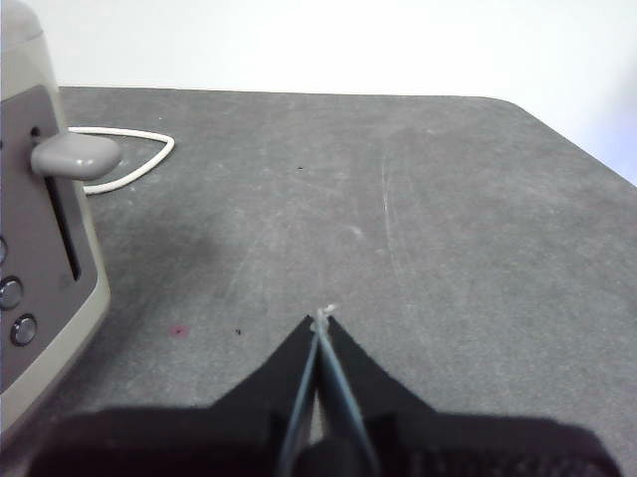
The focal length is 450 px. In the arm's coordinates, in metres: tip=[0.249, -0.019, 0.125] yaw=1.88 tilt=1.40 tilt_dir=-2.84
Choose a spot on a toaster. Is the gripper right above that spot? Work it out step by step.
Toaster: at (54, 283)
Going straight down, the gripper lands: below the image
Error right in the image: about -0.124 m
Error up in the image: about 0.068 m
Image right, in the arm's axes = (cos(yaw), sin(yaw)) = (cos(1.88), sin(1.88)) = (-0.304, 0.953)
Image up, in the arm's axes = (-sin(yaw), cos(yaw)) = (-0.953, -0.304)
Move = error right * image right + error up * image up = -0.124 * (-0.304, 0.953) + 0.068 * (-0.953, -0.304) = (-0.027, -0.139) m
Target = tip + move = (0.249, -0.019) + (-0.027, -0.139) = (0.222, -0.158) m
Distance to move = sqrt((-0.027)^2 + (-0.139)^2) = 0.142 m
Lined up (within 0.02 m)? 0.142 >= 0.02, so no
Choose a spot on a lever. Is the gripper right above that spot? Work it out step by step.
Lever: at (74, 156)
Going straight down, the gripper lands: below the image
Error right in the image: about -0.106 m
Error up in the image: about 0.076 m
Image right, in the arm's axes = (cos(yaw), sin(yaw)) = (cos(1.88), sin(1.88)) = (-0.304, 0.953)
Image up, in the arm's axes = (-sin(yaw), cos(yaw)) = (-0.953, -0.304)
Move = error right * image right + error up * image up = -0.106 * (-0.304, 0.953) + 0.076 * (-0.953, -0.304) = (-0.040, -0.124) m
Target = tip + move = (0.249, -0.019) + (-0.040, -0.124) = (0.209, -0.143) m
Distance to move = sqrt((-0.040)^2 + (-0.124)^2) = 0.130 m
Lined up (within 0.02 m)? 0.130 >= 0.02, so no
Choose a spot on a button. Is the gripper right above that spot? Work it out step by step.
Button: at (25, 327)
Going straight down, the gripper lands: below the image
Error right in the image: about -0.126 m
Error up in the image: about 0.045 m
Image right, in the arm's axes = (cos(yaw), sin(yaw)) = (cos(1.88), sin(1.88)) = (-0.304, 0.953)
Image up, in the arm's axes = (-sin(yaw), cos(yaw)) = (-0.953, -0.304)
Move = error right * image right + error up * image up = -0.126 * (-0.304, 0.953) + 0.045 * (-0.953, -0.304) = (-0.005, -0.134) m
Target = tip + move = (0.249, -0.019) + (-0.005, -0.134) = (0.244, -0.153) m
Distance to move = sqrt((-0.005)^2 + (-0.134)^2) = 0.134 m
Lined up (within 0.02 m)? 0.134 >= 0.02, so no
